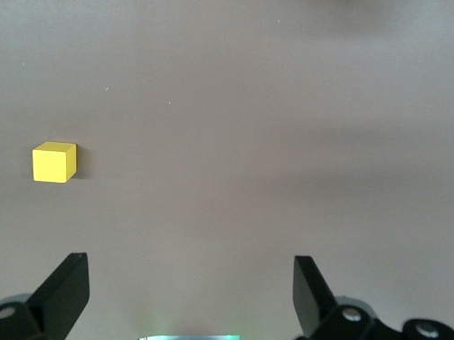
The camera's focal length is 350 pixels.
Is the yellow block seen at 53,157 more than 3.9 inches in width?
No.

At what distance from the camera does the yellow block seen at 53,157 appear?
52.2 centimeters.

